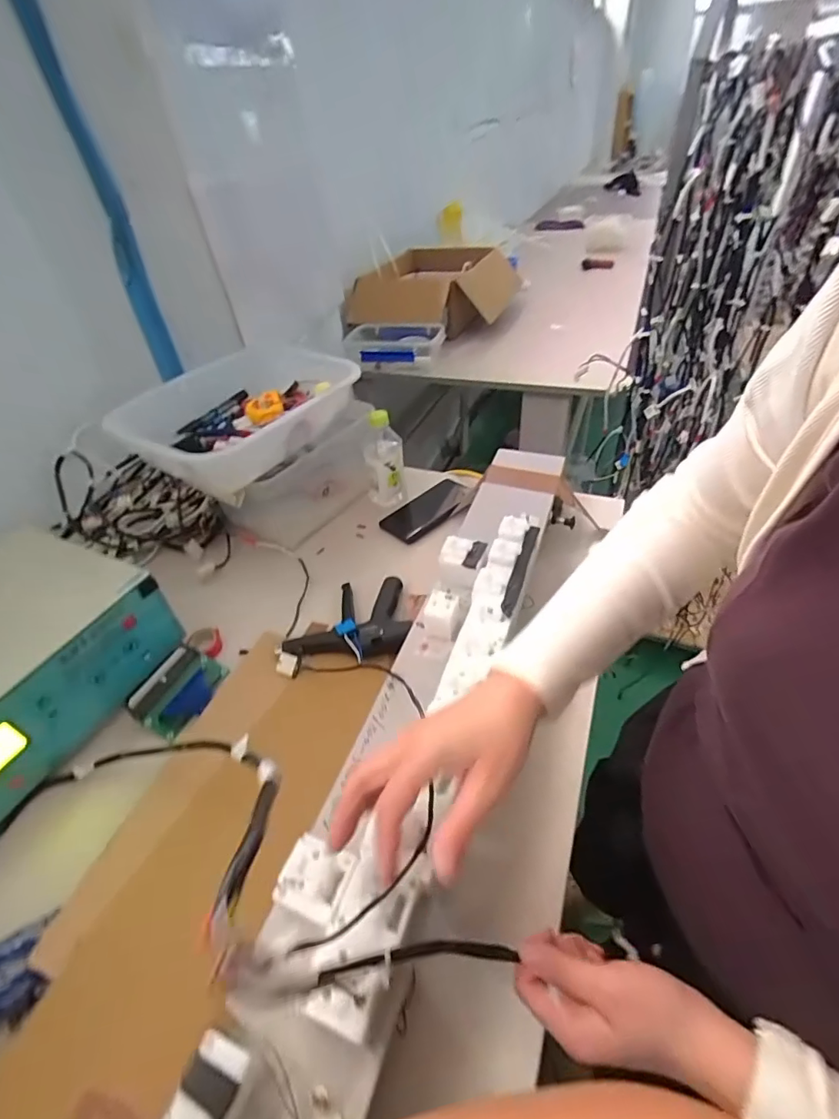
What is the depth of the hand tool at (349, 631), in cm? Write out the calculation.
Edge pixels: (282, 643), (412, 624)
Real size across the view ≈ 17.6 cm
Apparent size = √((412 − 282)² + (643 − 624)²) = 131 px
Focal length ≈ 500 px
Distance from the camera = focal length × real size / apparent size = 500 × 17.6 / 131 = 67.2 cm
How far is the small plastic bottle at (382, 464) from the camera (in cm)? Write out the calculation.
Edge pixels: (380, 409), (387, 507)
Real size across the view ≈ 16.4 cm
Apparent size = √((387 − 380)² + (507 − 409)²) = 98 px
Distance from the camera = focal length × real size / apparent size = 500 × 16.4 / 98 = 83.7 cm
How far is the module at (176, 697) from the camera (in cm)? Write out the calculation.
Edge pixels: (213, 658), (145, 728)
Real size across the view ≈ 11.7 cm
Apparent size = √((213 − 145)² + (728 − 658)²) = 98 px
Distance from the camera = focal length × real size / apparent size = 500 × 11.7 / 98 = 59.7 cm
